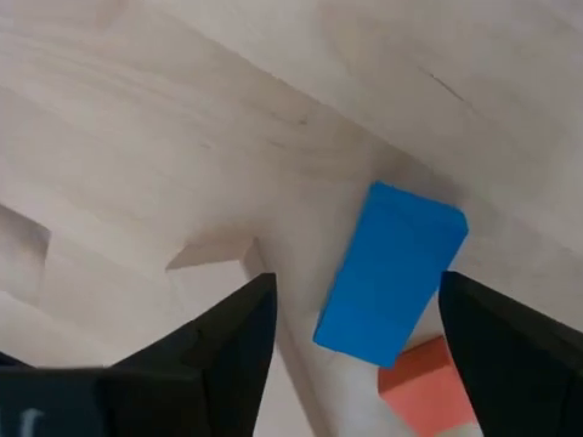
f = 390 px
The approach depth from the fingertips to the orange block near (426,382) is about 1.5 centimetres.
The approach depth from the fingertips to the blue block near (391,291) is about 0.8 centimetres.
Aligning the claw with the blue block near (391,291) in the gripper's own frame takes 1.2 centimetres right and 0.6 centimetres down.
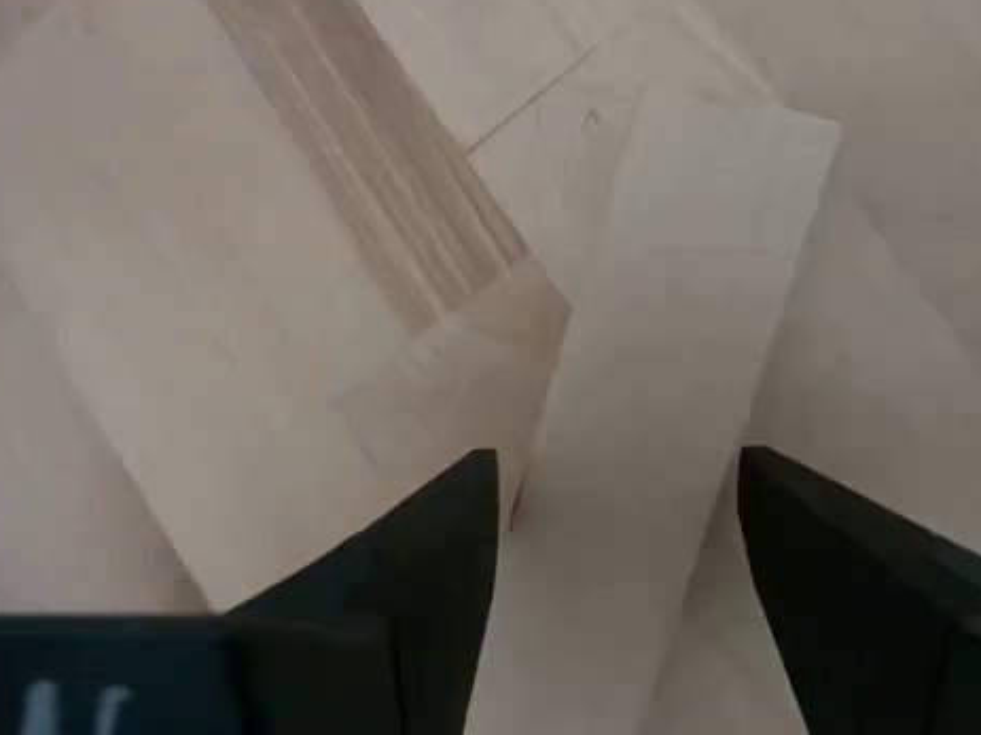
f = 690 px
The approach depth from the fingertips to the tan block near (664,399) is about 0.8 centimetres.
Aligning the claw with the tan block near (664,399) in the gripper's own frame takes 0.9 centimetres right and 1.0 centimetres up.
